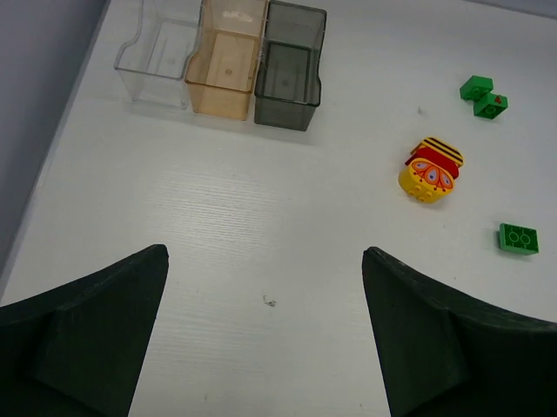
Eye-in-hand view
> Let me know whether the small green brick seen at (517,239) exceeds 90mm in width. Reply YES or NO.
NO
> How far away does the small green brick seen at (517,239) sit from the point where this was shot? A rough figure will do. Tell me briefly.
It's 427mm away.
